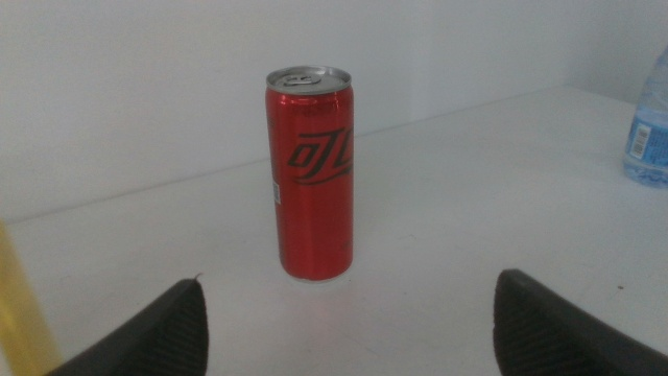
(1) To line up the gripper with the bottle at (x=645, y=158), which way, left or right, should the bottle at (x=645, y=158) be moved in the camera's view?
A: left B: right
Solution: A
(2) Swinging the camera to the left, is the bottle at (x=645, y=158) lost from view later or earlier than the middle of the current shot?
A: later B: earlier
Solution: B
